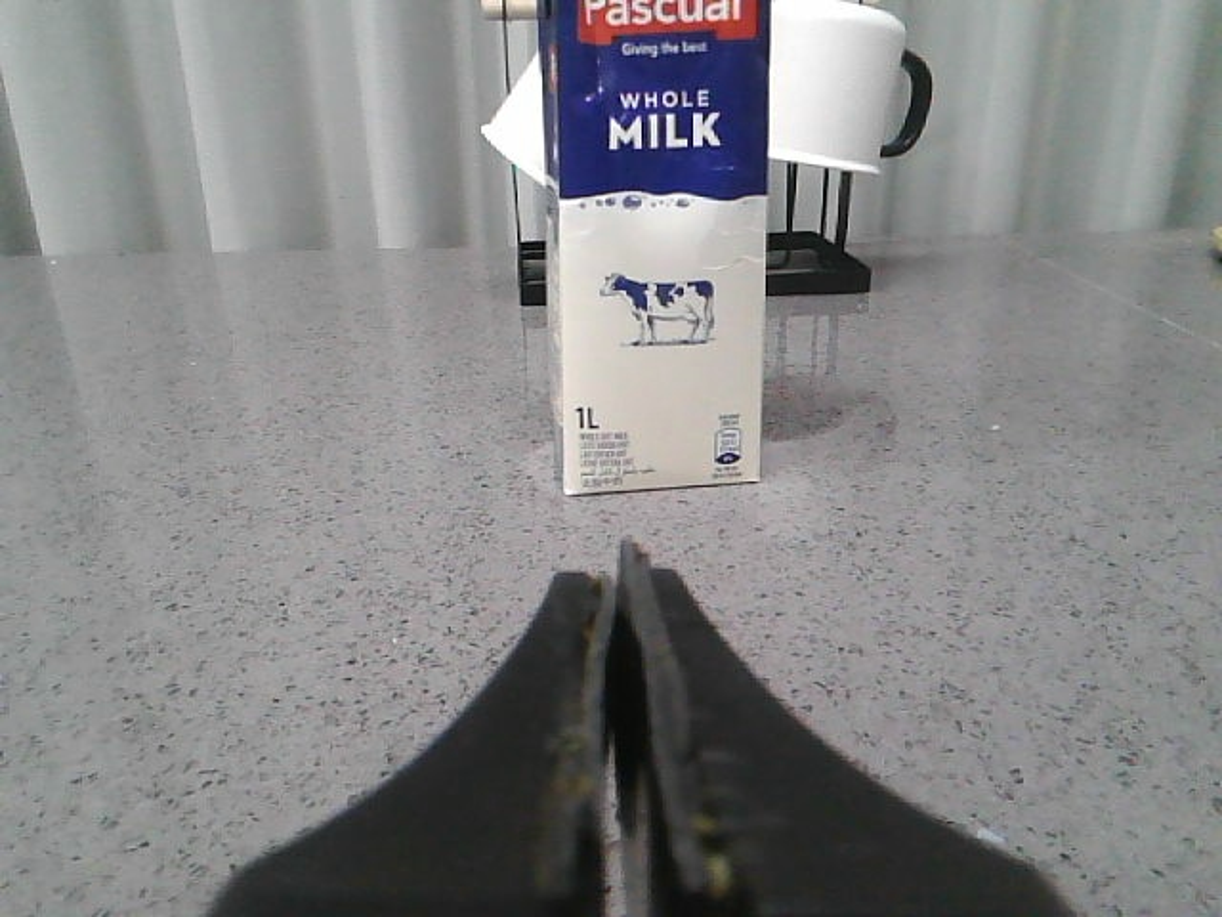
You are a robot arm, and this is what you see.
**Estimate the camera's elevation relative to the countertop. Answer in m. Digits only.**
0.160

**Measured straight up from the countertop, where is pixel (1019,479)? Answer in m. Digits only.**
0.000

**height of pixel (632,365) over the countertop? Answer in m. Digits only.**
0.052

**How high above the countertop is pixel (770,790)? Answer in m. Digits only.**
0.108

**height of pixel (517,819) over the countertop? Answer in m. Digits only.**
0.110

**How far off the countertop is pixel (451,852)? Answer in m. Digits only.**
0.112

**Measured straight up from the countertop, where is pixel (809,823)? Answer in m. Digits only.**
0.109

